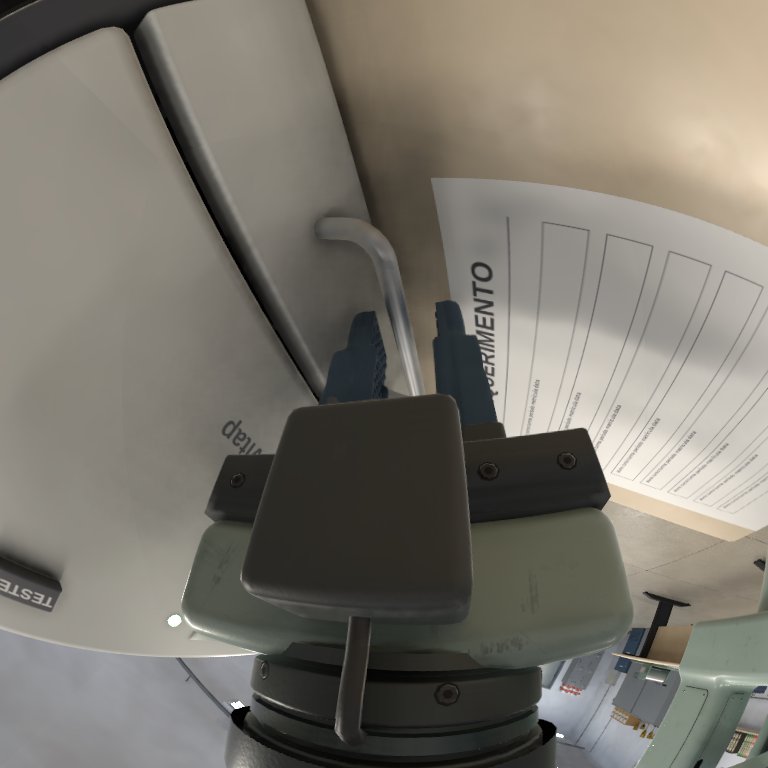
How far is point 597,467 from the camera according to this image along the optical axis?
60 mm

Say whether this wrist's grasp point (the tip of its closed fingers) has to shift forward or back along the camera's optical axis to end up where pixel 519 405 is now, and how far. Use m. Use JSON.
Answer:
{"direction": "forward", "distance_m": 0.054}

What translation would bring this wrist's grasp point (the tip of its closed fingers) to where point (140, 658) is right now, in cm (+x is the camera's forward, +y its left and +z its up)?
(167.6, 239.9, -271.6)

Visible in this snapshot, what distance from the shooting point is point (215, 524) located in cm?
6.9

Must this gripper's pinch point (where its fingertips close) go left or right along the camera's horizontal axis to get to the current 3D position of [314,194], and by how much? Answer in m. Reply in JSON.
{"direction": "left", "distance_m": 0.040}

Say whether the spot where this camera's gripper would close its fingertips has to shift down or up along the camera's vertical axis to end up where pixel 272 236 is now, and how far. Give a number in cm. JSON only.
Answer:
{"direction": "up", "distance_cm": 2.8}

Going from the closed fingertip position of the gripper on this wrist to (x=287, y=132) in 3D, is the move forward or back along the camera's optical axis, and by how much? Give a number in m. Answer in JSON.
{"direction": "back", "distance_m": 0.063}

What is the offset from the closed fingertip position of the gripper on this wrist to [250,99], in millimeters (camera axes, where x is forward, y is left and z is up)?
(-81, 56, 68)

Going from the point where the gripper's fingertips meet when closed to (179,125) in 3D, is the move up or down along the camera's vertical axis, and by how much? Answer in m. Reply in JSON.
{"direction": "up", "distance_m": 0.055}

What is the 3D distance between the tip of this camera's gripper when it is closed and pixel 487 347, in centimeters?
5.7

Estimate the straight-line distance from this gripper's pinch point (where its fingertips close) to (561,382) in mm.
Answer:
94

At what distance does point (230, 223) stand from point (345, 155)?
61 mm

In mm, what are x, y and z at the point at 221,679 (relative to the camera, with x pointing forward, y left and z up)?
(2442, 1877, -3413)

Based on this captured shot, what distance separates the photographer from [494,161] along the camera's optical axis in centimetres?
10.2

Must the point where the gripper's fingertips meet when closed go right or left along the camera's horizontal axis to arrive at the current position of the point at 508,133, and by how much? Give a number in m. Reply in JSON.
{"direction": "right", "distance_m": 0.033}

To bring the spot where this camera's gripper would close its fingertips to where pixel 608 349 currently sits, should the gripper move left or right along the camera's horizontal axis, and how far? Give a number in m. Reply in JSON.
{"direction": "right", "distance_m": 0.097}

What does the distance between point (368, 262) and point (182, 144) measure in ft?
0.34

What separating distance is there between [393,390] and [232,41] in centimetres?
21.0

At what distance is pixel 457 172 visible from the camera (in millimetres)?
114

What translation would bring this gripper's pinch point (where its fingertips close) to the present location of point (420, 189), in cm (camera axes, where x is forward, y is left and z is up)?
(-2.6, -0.4, 6.1)
